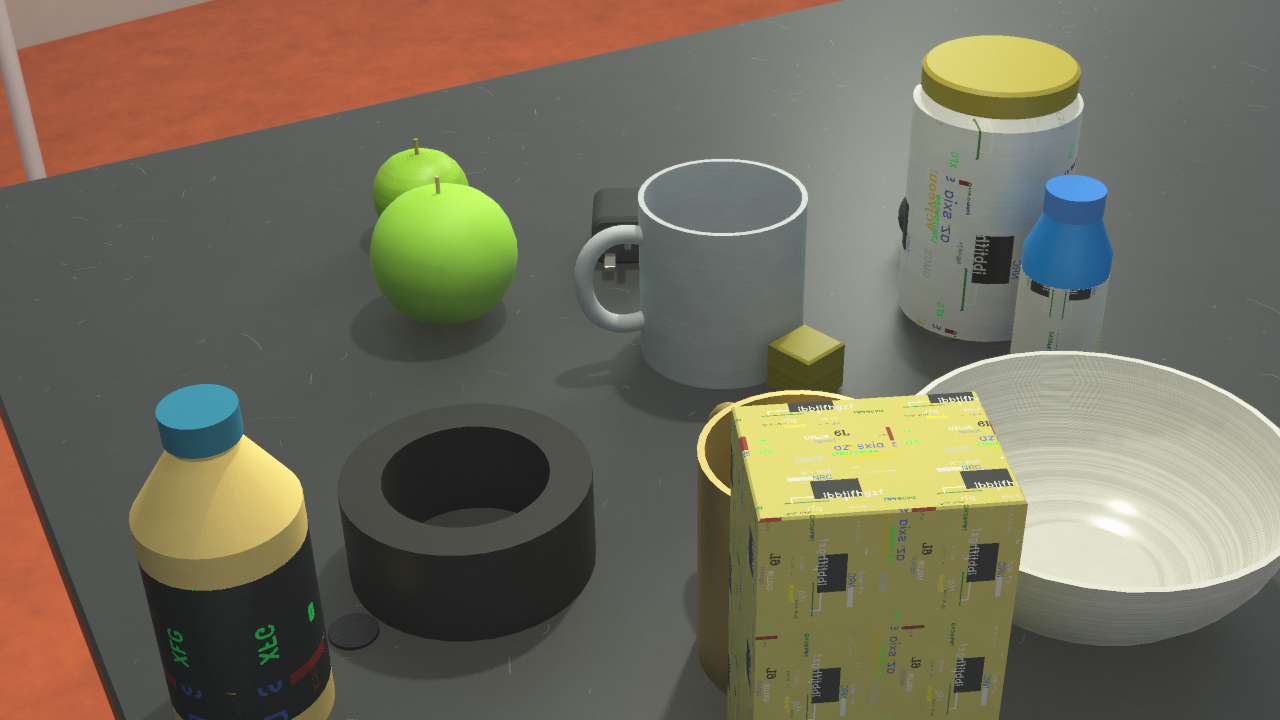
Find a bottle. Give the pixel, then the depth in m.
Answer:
(1064, 270), 0.819 m

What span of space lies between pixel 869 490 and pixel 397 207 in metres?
0.45

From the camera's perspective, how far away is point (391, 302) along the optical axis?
0.92 metres

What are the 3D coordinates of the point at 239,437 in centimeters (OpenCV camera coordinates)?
(-14.8, 2.9, 60.5)

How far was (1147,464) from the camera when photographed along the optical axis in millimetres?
771

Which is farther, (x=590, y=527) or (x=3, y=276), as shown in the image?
(x=3, y=276)

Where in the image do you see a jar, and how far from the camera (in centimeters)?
(982, 178), 84.8 centimeters

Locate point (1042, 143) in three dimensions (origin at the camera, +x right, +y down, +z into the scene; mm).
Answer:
(207, -111, 839)

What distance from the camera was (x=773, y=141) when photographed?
113.7 centimetres

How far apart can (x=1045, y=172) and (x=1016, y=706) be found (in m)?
0.30

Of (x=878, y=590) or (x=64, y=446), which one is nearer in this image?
(x=878, y=590)

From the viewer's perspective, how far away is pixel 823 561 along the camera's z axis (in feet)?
1.76

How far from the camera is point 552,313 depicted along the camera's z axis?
946mm

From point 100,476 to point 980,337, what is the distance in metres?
0.47

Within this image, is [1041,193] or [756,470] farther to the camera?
[1041,193]

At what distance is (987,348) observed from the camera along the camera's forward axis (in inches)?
35.64

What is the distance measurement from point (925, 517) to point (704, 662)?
191mm

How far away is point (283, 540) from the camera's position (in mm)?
615

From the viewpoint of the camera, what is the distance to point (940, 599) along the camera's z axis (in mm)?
549
